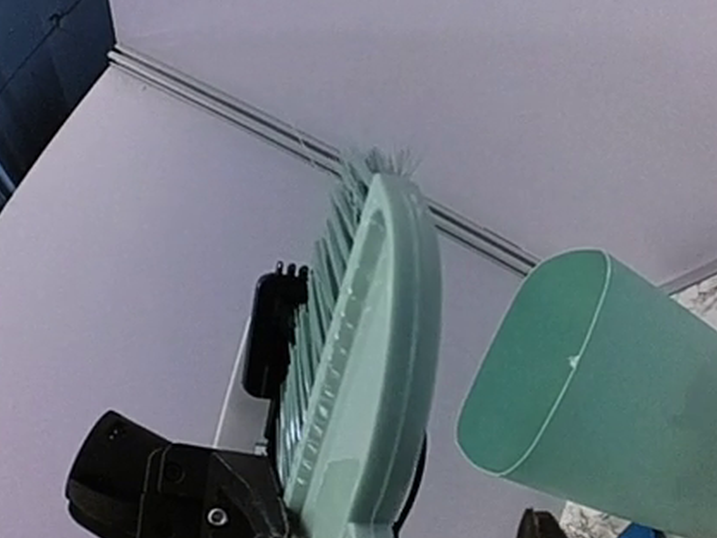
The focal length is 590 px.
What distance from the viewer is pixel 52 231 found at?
2.663 ft

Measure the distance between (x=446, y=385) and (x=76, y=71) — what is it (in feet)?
11.128

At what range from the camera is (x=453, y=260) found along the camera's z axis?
93.8 centimetres

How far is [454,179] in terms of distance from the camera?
852mm

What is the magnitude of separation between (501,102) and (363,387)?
62.6 cm

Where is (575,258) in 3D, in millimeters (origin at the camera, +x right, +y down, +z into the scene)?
(216, -10, 566)

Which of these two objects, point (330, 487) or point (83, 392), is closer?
point (330, 487)

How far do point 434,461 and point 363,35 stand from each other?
1.915 feet

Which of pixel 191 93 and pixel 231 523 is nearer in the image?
pixel 231 523

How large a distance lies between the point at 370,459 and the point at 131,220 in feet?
2.709

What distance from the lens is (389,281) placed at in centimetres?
10.4

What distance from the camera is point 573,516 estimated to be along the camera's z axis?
2.403ft

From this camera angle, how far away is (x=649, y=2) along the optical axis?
0.459 meters

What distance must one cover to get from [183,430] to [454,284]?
463mm

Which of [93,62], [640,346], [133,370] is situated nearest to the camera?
[640,346]

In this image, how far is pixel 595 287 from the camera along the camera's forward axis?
57.5 cm

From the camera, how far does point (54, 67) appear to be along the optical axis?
3089mm

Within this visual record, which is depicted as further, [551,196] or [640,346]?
[551,196]

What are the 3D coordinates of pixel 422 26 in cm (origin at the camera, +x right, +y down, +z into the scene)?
(7.0, -26.9, 62.0)

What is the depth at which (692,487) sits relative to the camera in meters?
0.416

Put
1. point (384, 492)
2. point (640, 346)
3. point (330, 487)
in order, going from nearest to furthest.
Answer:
point (384, 492) < point (330, 487) < point (640, 346)

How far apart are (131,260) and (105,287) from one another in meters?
0.056

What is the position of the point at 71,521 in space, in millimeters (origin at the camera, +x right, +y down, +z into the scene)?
(-387, 340, 686)
